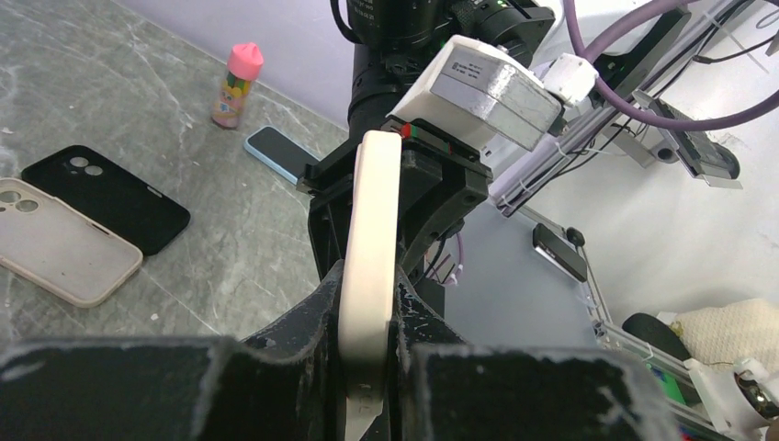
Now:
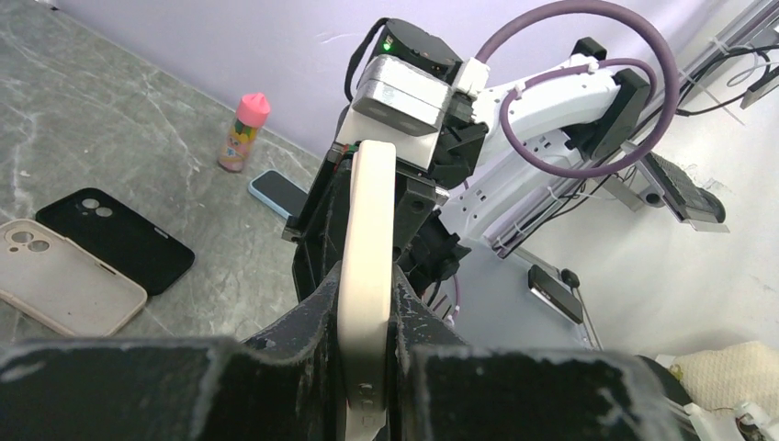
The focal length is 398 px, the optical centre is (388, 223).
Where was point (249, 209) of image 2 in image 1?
[245, 167]
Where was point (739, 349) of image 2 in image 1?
[741, 306]
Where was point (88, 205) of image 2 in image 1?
[77, 163]
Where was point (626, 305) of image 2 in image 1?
[631, 264]
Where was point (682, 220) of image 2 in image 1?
[695, 175]
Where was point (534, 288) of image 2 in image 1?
[538, 247]
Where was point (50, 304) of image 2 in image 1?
[42, 265]
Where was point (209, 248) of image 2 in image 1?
[205, 207]
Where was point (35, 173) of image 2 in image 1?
[18, 130]
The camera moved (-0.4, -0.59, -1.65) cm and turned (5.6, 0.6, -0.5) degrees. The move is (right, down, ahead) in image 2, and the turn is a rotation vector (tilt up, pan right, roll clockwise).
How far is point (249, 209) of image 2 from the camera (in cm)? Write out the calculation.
Same point in image 1: (245, 167)
Lens distortion: small
With the camera's turn undone = (245, 167) rotated by (-5.6, -0.6, 0.5) degrees = (242, 205)
Disparity in x = 242 - 249 = -7 px, too small to triangulate
Depth ≈ 59.5 cm
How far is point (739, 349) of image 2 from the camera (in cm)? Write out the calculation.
Same point in image 1: (741, 306)
Lens distortion: small
With the camera's turn undone = (741, 306) rotated by (-5.6, -0.6, 0.5) degrees = (742, 350)
Disparity in x = 742 - 739 = 3 px, too small to triangulate
Depth ≈ 131.5 cm
